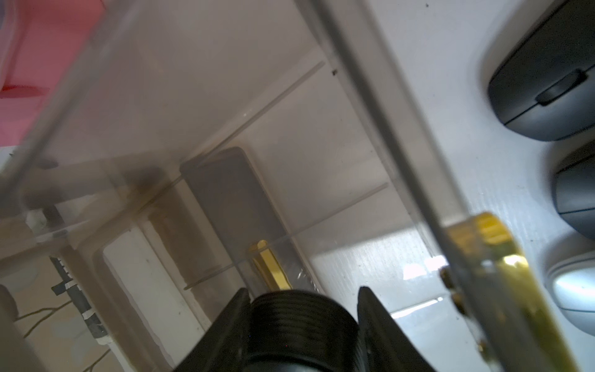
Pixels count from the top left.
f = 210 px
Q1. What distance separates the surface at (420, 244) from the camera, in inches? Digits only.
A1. 6.5

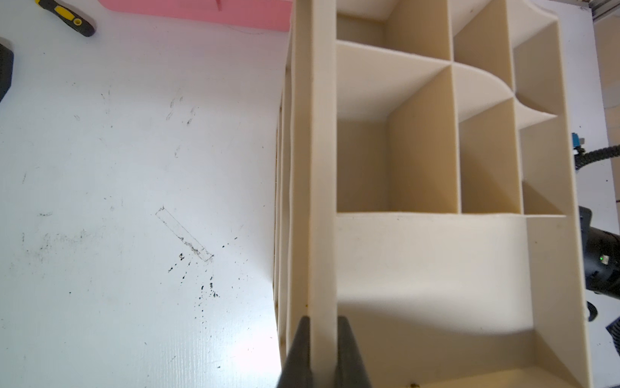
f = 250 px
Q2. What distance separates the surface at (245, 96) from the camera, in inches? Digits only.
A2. 14.1

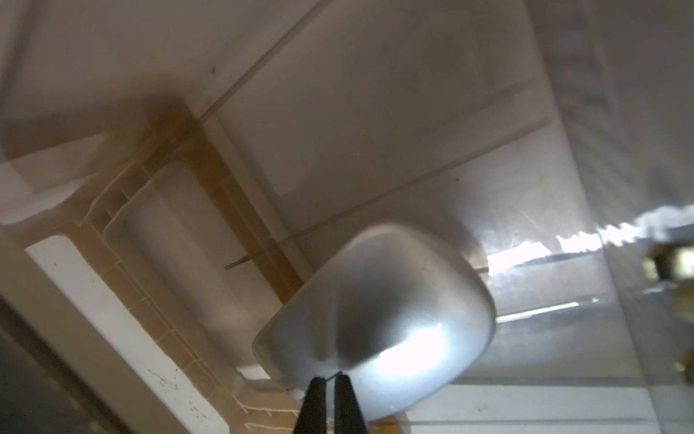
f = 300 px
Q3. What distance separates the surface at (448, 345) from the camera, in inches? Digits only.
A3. 3.6

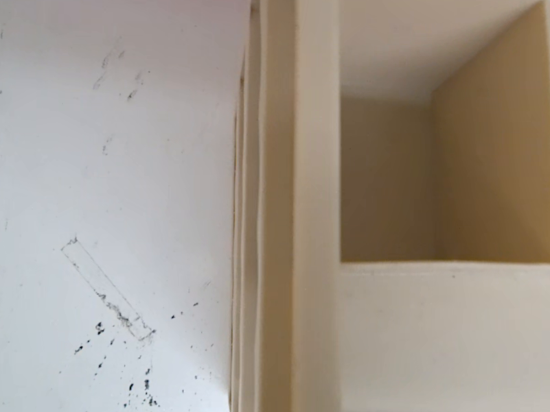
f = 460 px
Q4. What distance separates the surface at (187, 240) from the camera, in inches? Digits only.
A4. 14.0

